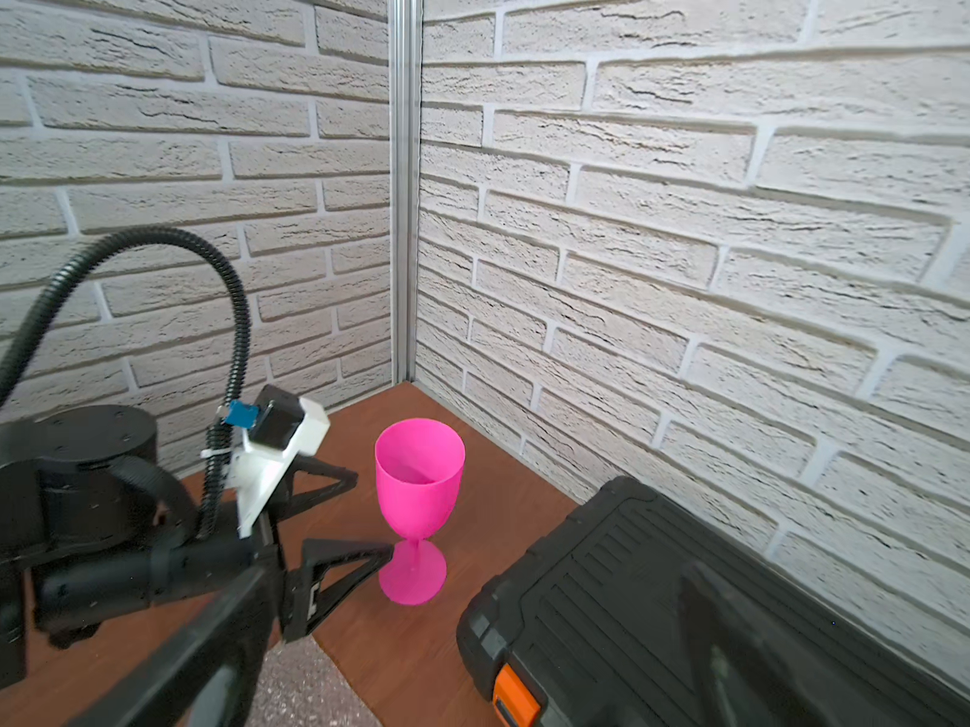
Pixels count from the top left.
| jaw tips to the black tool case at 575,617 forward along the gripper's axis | 157 mm |
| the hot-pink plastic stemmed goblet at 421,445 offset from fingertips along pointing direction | 282 mm |
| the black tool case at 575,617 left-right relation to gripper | right |
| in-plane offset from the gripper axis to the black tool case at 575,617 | right: 83 mm, then down: 253 mm |
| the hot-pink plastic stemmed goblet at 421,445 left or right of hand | left |
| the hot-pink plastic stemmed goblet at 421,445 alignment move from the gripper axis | left: 61 mm, then down: 181 mm |
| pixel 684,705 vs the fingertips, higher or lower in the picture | lower |
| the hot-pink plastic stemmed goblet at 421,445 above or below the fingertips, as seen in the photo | above |
